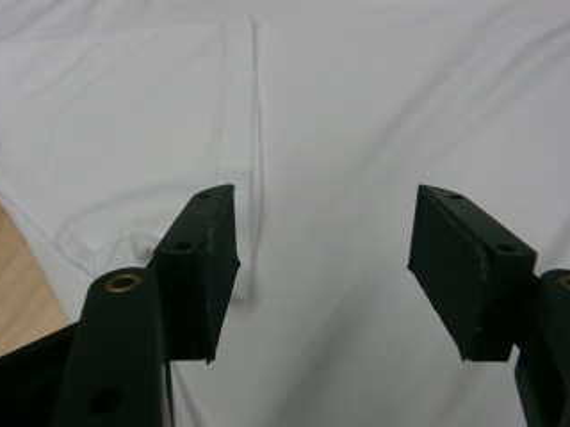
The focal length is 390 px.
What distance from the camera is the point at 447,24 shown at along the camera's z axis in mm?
214

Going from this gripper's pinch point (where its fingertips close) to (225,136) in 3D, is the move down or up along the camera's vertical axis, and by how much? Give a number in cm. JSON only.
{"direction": "up", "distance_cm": 4.0}

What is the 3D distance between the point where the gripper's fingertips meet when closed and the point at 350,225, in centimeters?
5.7

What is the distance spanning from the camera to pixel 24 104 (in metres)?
0.209

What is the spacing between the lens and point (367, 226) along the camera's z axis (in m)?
0.165

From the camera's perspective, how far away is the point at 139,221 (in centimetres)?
17.4

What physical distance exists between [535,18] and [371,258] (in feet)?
0.568

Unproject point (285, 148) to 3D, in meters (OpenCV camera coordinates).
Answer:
(0.000, -0.031, 0.185)

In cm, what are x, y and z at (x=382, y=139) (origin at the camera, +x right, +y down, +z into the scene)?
(4.6, -3.5, 18.3)

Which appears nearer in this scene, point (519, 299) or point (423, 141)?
point (519, 299)

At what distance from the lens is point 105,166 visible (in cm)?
18.7

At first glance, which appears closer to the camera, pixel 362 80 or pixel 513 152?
pixel 513 152

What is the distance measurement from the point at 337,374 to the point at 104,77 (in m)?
0.193

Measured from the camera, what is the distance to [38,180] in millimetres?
186

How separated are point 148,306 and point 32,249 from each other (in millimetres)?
137

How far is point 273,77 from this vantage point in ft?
0.671

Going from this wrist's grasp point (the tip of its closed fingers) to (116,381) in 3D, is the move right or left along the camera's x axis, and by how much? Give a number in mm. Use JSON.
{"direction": "left", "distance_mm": 35}

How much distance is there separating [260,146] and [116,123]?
0.250 ft

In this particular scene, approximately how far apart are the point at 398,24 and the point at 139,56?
14.7 centimetres

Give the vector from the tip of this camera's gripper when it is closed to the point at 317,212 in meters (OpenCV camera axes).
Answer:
(0.002, -0.002, 0.058)

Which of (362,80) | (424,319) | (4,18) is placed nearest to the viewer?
(424,319)

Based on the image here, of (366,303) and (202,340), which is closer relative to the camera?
(202,340)

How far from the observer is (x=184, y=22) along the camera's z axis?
22.8cm

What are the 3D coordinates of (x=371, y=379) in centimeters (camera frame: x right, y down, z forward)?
(3.1, 6.0, 13.9)

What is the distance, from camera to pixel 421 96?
0.193 meters

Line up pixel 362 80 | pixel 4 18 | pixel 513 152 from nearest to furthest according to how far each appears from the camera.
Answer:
pixel 513 152 → pixel 362 80 → pixel 4 18

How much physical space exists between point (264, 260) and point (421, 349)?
70 mm
